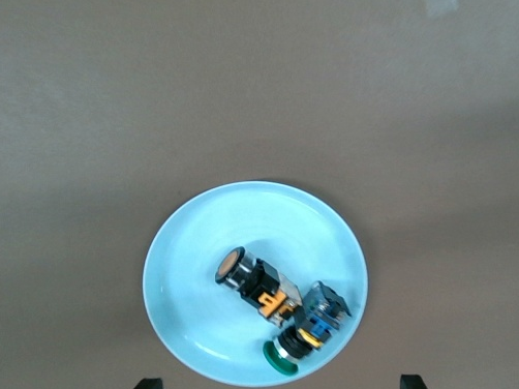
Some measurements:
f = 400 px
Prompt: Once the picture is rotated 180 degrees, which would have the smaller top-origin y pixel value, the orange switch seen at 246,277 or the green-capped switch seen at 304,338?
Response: The green-capped switch

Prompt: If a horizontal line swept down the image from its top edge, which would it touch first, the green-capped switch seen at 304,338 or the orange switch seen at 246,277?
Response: The orange switch

